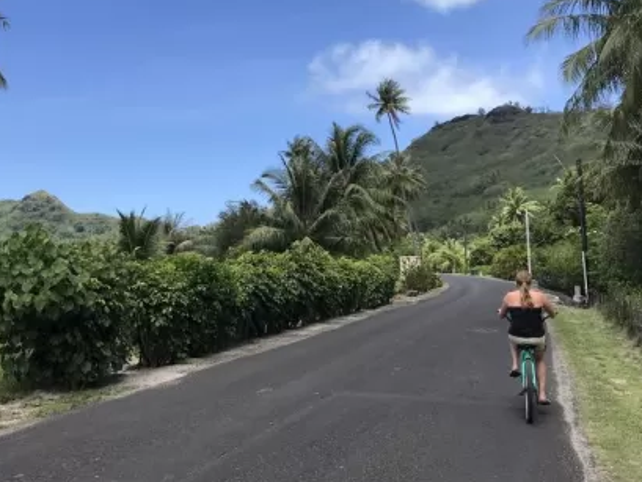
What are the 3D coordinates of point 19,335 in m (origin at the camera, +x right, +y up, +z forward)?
(-4.34, -1.36, 10.55)

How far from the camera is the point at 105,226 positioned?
77.6 metres

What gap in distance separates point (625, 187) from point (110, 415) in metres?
22.3

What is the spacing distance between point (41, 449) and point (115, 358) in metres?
4.37

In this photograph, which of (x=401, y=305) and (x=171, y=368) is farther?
(x=401, y=305)

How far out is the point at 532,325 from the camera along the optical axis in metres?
9.52

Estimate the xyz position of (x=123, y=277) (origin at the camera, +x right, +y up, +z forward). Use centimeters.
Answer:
(-320, -59, 1191)

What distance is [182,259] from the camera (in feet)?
49.7

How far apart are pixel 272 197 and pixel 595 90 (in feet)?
54.2

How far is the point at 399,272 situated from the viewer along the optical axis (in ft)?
156

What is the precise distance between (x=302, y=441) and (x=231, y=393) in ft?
9.96

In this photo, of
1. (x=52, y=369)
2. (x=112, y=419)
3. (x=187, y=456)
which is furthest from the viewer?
(x=52, y=369)

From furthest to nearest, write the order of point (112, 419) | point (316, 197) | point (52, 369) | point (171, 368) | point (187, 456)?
point (316, 197) → point (171, 368) → point (52, 369) → point (112, 419) → point (187, 456)

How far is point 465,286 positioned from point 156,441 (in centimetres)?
5166

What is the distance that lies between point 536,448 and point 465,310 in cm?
2353

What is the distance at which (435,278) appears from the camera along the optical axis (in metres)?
58.9

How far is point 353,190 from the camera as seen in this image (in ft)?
121

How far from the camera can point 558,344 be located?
19793mm

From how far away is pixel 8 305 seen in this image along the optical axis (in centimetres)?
1029

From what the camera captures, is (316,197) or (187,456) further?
(316,197)

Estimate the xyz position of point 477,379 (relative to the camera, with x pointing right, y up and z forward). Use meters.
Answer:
(2.57, -2.26, 12.50)

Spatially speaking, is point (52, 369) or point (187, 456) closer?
point (187, 456)

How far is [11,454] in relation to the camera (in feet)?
23.4
